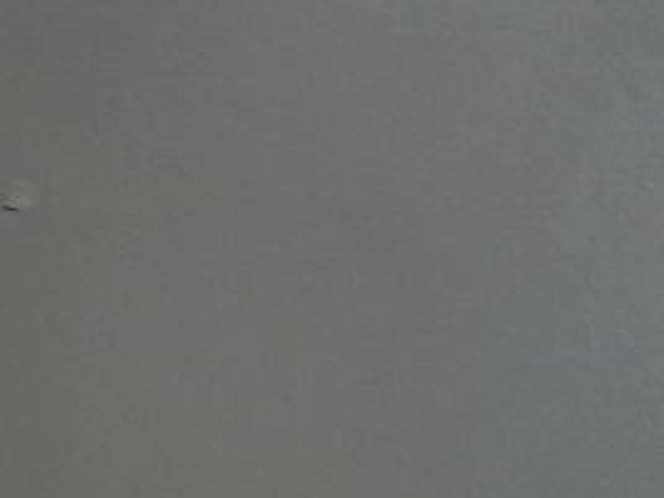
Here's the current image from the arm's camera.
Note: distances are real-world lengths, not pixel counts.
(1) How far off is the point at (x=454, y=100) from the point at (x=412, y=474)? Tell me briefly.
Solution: Best guess: 76 mm.
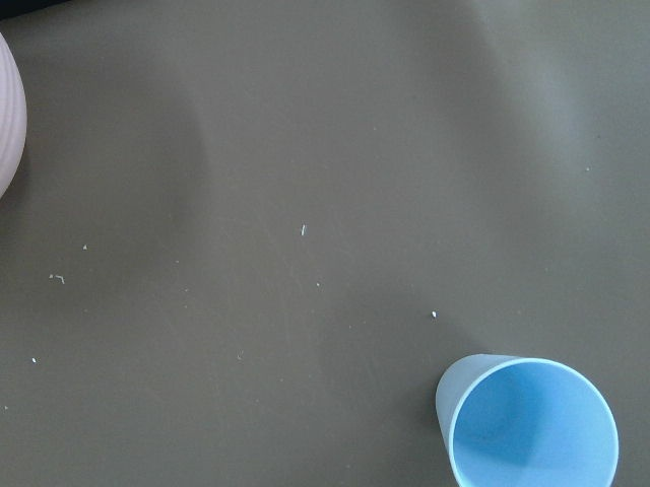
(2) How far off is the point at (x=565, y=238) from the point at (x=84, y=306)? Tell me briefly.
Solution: Best guess: 319 mm.
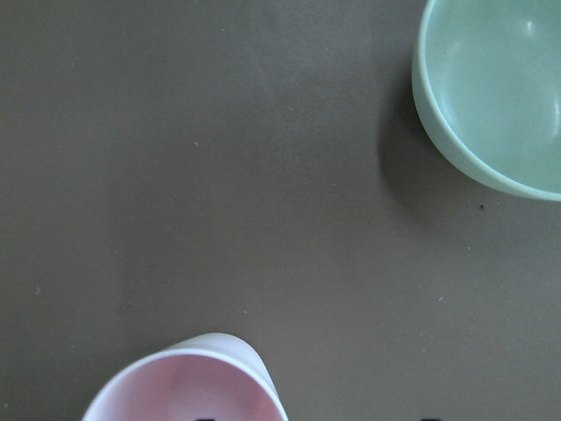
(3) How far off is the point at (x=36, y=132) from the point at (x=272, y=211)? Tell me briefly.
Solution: Best guess: 143 mm.
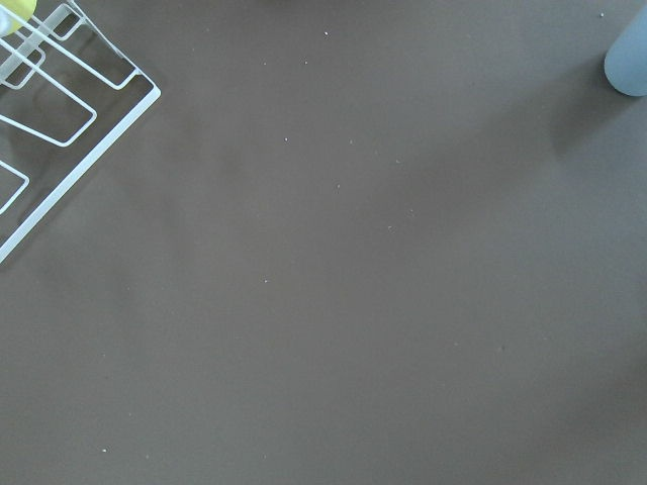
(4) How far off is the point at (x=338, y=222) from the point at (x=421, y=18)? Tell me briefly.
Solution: Best guess: 213 mm.
